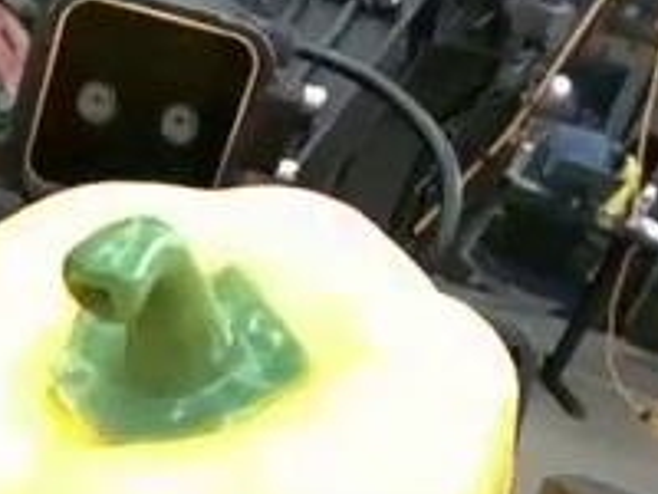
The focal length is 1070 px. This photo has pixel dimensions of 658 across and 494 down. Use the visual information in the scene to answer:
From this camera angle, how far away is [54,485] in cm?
9.6

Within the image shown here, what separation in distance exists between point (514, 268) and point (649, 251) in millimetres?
632

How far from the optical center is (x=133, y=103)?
0.740ft

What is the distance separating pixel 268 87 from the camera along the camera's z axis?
0.762 ft

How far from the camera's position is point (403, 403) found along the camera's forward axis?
0.109 meters

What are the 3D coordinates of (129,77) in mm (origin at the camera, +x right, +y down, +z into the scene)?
(-42, -35, 223)

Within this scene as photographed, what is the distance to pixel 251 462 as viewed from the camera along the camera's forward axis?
0.326ft

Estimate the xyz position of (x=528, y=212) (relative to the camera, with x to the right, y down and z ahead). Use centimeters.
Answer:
(77.2, -12.8, 460.0)

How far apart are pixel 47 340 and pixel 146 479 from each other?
21 mm

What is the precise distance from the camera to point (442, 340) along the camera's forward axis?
118 millimetres

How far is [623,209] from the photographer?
176.86 inches

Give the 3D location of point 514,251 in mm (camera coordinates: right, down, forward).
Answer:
(738, 31, 4686)

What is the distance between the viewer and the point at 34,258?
0.388ft

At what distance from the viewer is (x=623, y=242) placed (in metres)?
4.553
